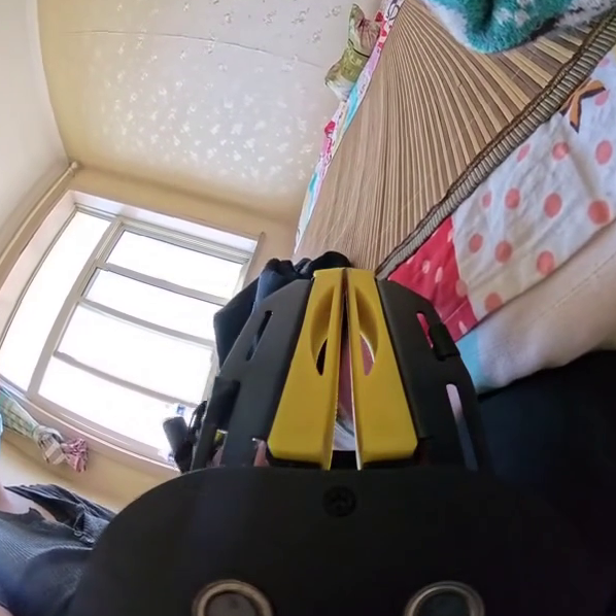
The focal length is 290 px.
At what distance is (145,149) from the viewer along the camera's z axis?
2.415 metres

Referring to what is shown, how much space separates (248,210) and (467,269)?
10.010ft

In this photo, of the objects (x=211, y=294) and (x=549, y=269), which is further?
(x=211, y=294)

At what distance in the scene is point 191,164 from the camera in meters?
2.538

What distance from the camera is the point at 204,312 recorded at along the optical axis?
106.42 inches

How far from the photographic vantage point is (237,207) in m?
2.959

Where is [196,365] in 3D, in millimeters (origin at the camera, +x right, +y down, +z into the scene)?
(-995, 512, 2472)

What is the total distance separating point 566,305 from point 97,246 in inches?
140.44

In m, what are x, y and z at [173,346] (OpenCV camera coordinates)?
(-1.220, 0.360, 2.489)

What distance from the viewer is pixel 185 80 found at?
1.772 m

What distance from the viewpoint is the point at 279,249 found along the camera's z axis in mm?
2878

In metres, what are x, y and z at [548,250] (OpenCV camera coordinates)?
(0.140, -0.031, 0.130)

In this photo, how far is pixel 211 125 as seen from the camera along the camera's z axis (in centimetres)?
213.3

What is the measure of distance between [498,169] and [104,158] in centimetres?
371.3

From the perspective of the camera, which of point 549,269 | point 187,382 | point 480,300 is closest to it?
point 549,269

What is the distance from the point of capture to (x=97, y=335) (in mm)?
2362

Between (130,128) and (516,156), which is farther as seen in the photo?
(130,128)

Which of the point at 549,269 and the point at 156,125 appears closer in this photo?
the point at 549,269

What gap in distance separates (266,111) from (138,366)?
240.0 cm

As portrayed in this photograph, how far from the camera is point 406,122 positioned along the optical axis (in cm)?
41.4

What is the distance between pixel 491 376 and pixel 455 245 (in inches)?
4.35

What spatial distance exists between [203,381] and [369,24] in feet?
9.309

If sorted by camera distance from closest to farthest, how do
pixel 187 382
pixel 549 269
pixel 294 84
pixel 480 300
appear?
pixel 549 269 → pixel 480 300 → pixel 294 84 → pixel 187 382
